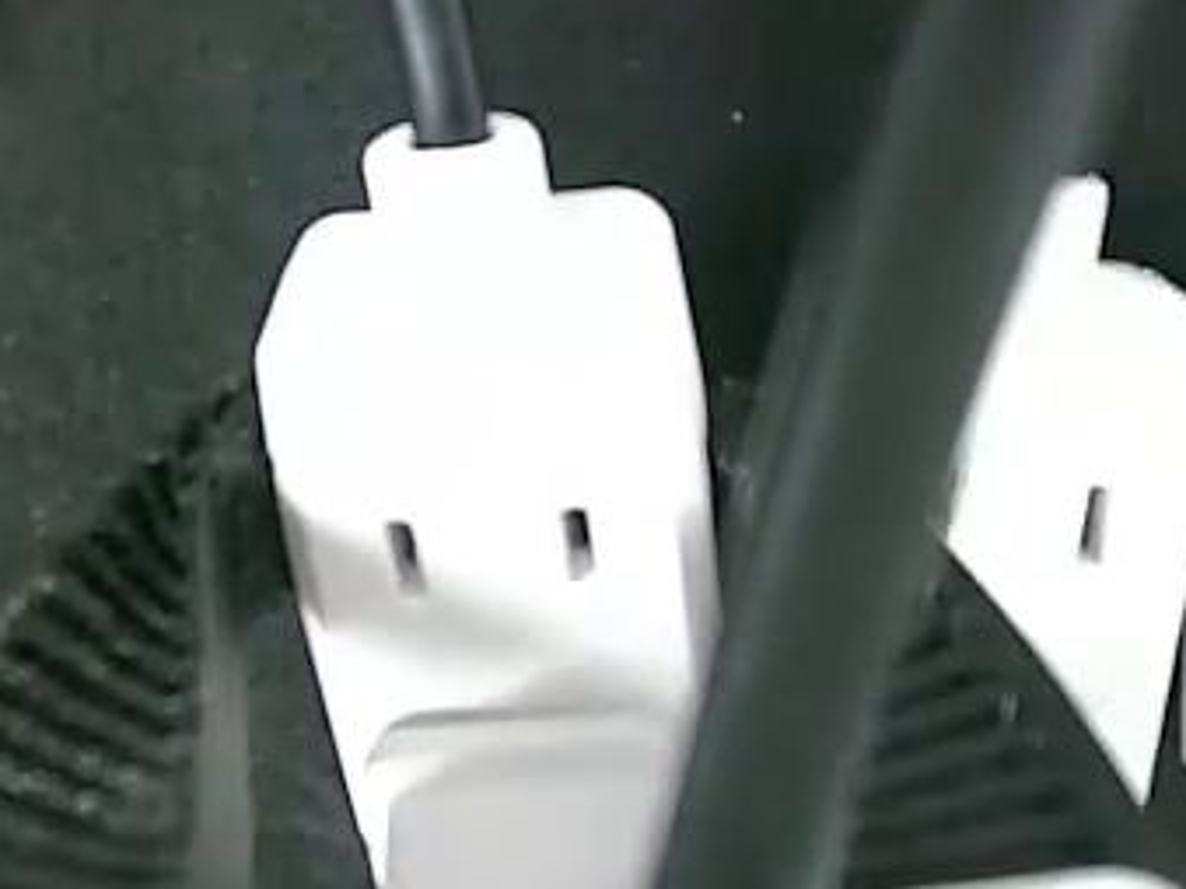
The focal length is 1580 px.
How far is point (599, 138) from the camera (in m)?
0.143
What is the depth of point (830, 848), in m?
0.086
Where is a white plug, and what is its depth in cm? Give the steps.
Location: (481, 365)
Edges: (310, 633), (710, 566)
Apparent size = √((710 - 310)² + (633 - 566)²) = 406 px
Actual size ≈ 2.9 cm
Depth = focal length · actual size / apparent size = 1580 · 2.9 / 406 = 11.3 cm
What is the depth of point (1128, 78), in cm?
14.3
